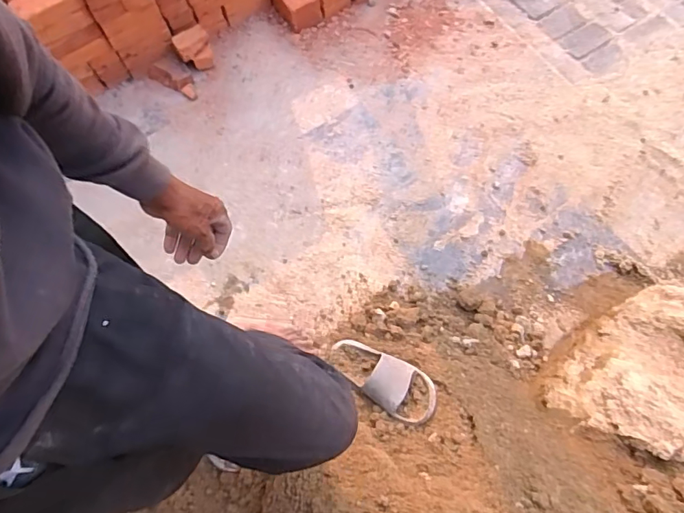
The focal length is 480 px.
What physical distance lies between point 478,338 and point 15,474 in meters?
0.929

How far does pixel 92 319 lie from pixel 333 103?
117.7 centimetres

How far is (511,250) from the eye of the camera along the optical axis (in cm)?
122.6

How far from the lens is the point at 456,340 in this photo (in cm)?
110.1

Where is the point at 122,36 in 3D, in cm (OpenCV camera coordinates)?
(-58.9, -59.0, 129.0)

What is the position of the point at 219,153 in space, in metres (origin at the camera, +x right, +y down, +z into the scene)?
(-0.344, -0.290, 1.355)

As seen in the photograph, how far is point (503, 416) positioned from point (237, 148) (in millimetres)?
965

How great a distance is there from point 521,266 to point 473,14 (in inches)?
32.84

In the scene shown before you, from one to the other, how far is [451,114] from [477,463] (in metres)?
0.936

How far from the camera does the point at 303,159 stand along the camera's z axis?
1349 mm

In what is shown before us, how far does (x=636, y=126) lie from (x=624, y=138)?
61 mm

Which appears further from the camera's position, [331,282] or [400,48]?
[400,48]

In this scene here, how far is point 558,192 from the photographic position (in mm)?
1280

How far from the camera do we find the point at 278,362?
1.700ft

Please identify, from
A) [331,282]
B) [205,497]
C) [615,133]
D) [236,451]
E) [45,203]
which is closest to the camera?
[45,203]

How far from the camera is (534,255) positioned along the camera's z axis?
4.000 feet

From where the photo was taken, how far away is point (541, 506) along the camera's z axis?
2.411 ft

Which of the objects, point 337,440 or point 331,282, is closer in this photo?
point 337,440

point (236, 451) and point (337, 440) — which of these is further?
point (337, 440)

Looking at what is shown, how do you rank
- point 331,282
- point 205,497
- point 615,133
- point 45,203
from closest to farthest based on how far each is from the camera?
point 45,203, point 205,497, point 331,282, point 615,133

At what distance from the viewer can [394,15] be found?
1503 millimetres

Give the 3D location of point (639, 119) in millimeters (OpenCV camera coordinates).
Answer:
(836, -385, 1350)

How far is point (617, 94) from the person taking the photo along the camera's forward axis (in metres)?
1.380
